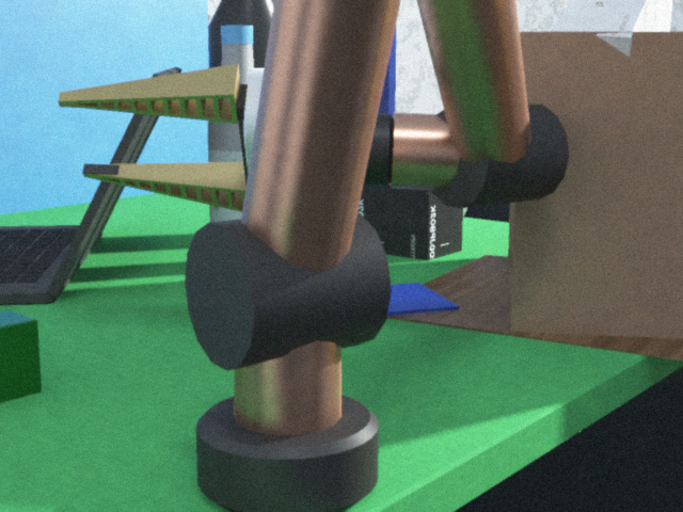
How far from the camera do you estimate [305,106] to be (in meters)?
0.414

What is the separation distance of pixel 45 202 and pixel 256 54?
0.445 meters

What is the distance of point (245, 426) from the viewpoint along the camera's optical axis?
1.558 feet

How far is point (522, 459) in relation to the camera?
1.908ft

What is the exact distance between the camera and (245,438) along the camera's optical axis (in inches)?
18.23

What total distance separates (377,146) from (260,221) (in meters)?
0.241

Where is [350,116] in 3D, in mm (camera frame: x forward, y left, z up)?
(419, -4, 57)

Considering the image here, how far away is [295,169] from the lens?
42.7cm

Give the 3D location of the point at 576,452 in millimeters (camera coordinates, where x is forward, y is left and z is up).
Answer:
(1423, -330, -276)

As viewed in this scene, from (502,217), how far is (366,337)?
986 mm

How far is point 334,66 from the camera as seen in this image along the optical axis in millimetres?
406

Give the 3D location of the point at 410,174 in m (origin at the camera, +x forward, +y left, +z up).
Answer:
(0.676, -0.046, 0.054)

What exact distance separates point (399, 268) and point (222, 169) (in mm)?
306

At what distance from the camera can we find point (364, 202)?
106.3 cm

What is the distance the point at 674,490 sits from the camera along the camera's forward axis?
1339mm

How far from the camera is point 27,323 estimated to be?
616 mm

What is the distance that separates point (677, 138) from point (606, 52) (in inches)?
3.08
